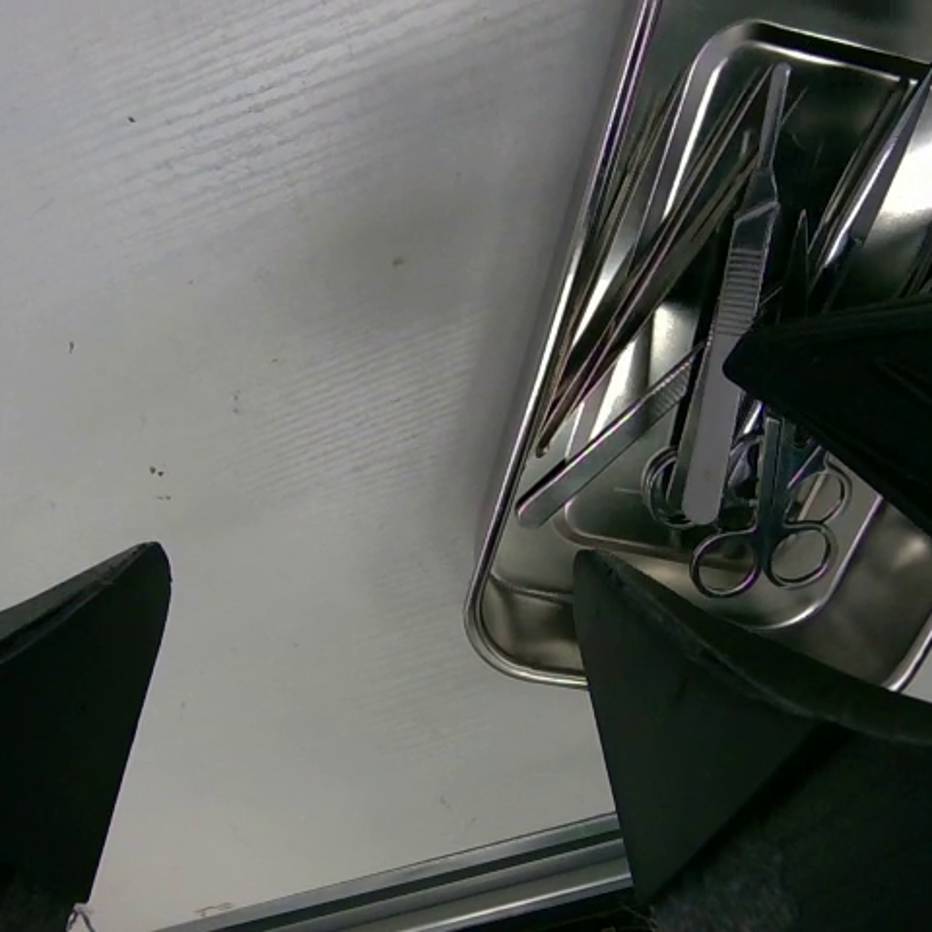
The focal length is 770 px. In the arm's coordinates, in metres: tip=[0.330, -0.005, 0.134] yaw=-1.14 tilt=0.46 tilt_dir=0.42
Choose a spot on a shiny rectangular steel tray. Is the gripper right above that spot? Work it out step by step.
Shiny rectangular steel tray: pixel (853, 620)
Spot straight below the gripper: (387, 378)
Error right in the picture ~ 0.171 m
Error up in the picture ~ -0.086 m
Picture right, in the arm's axes = (cos(yaw), sin(yaw)) = (cos(-1.14), sin(-1.14)) = (0.418, -0.909)
Picture up, in the arm's axes = (-sin(yaw), cos(yaw)) = (0.909, 0.418)
Move = error right * picture right + error up * picture up = 0.171 * (0.418, -0.909) + (-0.086) * (0.909, 0.418) = (-0.007, -0.191) m
Target = tip + move = (0.330, -0.005) + (-0.007, -0.191) = (0.323, -0.196) m
Length of the move = sqrt((-0.007)**2 + (-0.191)**2) = 0.191 m
Lined up (within 0.02 m)? 0.191 >= 0.02, so no
